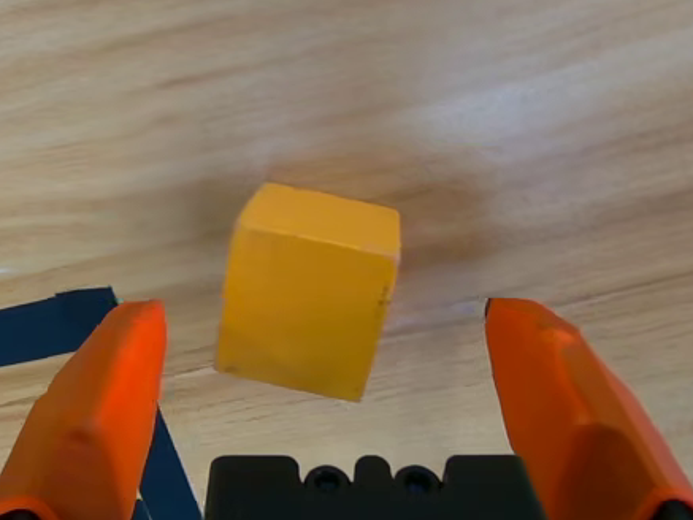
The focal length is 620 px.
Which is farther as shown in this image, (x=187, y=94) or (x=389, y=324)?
(x=389, y=324)

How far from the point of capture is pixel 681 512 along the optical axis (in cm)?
9.1

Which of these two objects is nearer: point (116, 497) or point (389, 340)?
point (116, 497)

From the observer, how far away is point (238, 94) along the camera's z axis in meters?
0.167

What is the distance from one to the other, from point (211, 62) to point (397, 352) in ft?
0.328

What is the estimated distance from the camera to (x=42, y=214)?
0.594ft

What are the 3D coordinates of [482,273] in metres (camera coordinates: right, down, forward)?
(0.039, 0.004, 0.183)

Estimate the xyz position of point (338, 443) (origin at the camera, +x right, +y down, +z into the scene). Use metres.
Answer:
(-0.003, 0.061, 0.206)

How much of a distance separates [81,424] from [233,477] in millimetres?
35

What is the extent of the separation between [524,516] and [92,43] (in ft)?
0.504

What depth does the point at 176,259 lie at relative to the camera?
0.184 meters

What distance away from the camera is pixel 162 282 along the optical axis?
0.187 meters

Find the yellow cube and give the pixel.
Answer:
(310, 290)

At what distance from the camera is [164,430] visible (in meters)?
0.207

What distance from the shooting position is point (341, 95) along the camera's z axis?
166mm

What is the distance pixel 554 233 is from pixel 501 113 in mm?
37

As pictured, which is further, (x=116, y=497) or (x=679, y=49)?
(x=679, y=49)

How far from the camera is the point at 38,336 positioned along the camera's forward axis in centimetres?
19.6
